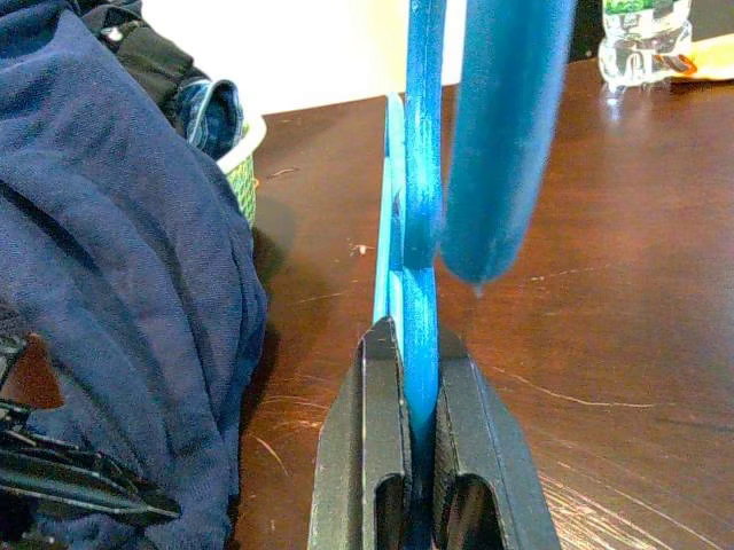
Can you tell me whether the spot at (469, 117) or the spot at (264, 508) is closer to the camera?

spot at (469, 117)

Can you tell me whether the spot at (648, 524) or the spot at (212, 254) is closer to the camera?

spot at (648, 524)

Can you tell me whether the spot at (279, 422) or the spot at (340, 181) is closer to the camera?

spot at (279, 422)

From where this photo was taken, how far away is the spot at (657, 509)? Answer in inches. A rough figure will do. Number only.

6

